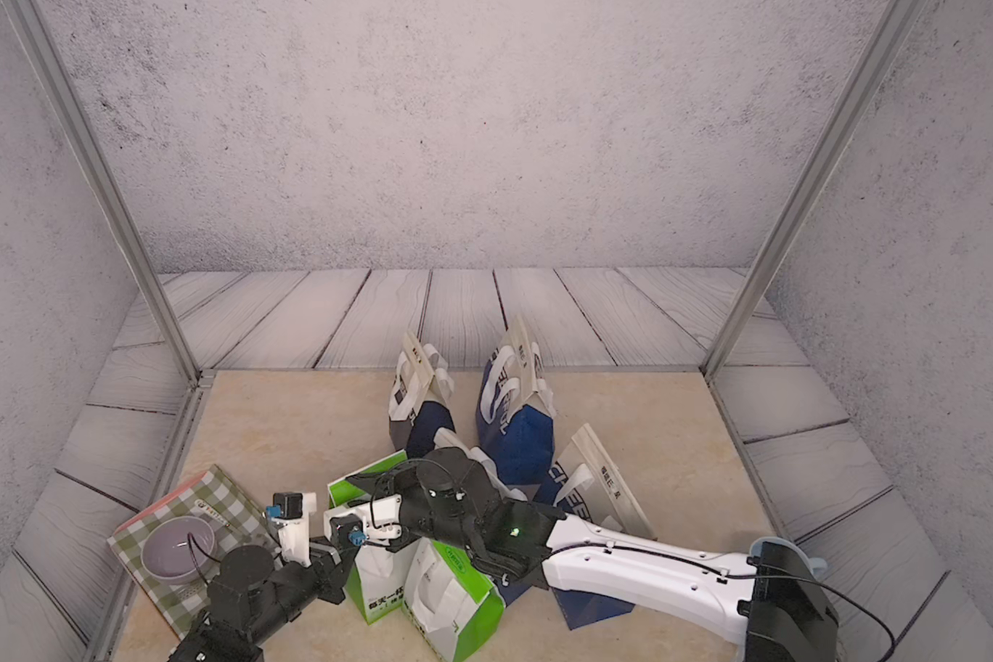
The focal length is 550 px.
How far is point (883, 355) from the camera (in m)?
0.81
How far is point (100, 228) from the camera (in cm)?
94.2
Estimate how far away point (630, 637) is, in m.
0.86
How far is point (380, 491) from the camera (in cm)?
65.3
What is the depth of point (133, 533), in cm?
95.8
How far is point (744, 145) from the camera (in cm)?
90.0
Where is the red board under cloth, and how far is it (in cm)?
(209, 470), 105.3 cm
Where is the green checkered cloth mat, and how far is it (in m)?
(208, 496), 1.023 m
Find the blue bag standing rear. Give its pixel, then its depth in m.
(517, 411), 0.938 m
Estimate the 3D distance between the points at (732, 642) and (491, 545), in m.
0.23
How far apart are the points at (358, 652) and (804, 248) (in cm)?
102.5
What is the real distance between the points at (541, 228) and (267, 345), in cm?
62.9
